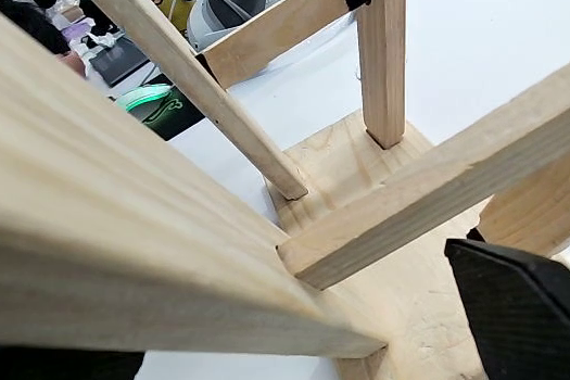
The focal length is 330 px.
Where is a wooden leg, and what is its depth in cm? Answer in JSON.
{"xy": [380, 17], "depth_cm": 18.1}
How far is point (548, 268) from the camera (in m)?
0.063
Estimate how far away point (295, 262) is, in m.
0.088
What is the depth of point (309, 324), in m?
0.087
